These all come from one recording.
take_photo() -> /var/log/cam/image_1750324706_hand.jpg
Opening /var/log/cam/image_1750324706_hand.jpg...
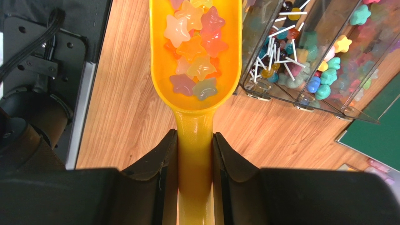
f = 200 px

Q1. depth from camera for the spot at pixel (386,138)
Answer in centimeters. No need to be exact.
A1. 39

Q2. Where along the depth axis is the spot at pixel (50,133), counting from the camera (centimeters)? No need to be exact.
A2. 19

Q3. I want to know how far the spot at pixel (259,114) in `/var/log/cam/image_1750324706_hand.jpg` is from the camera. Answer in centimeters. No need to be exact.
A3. 33

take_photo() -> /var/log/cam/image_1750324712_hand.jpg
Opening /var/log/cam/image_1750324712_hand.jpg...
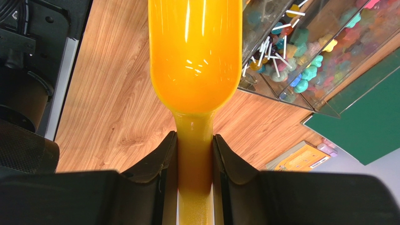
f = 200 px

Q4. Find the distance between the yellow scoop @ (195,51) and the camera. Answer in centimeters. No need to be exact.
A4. 10

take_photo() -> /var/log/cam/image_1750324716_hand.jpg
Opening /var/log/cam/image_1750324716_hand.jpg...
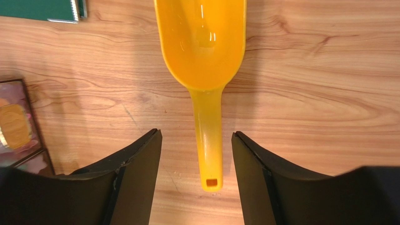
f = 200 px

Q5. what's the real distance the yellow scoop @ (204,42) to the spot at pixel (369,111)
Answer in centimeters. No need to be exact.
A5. 17

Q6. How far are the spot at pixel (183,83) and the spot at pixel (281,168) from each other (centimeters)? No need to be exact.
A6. 9

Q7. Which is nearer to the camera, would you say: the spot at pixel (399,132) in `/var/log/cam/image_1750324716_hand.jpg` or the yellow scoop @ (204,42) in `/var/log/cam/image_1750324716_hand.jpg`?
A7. yellow scoop @ (204,42) in `/var/log/cam/image_1750324716_hand.jpg`

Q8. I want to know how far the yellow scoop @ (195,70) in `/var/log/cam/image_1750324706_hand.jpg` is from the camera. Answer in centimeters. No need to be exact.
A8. 11

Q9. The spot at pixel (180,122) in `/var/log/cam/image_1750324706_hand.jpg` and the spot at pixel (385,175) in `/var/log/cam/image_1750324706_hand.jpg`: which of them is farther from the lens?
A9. spot at pixel (385,175) in `/var/log/cam/image_1750324706_hand.jpg`

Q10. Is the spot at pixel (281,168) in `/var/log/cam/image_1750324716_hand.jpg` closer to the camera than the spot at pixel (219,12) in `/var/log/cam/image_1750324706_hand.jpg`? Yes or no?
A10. Yes.

